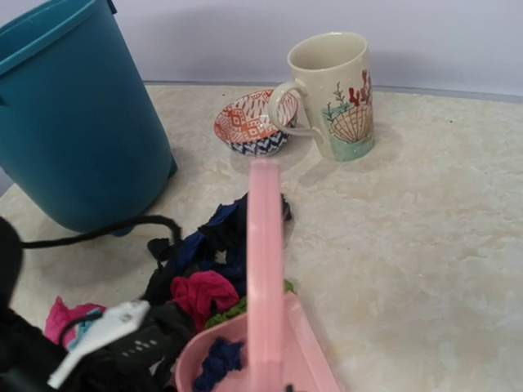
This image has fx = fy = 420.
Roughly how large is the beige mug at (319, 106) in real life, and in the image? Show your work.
Actual span ≈ 14.9 cm
Endpoints: (317, 36), (322, 155)
Span in the image = √((322 - 317)² + (155 - 36)²) = 119 px
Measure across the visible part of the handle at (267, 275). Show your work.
Actual span ≈ 1.0 cm
Endpoints: (248, 275), (283, 275)
Span in the image = 283 - 248 = 35 px
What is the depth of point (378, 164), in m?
0.50
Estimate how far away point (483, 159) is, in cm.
45.4
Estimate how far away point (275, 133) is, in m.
0.51
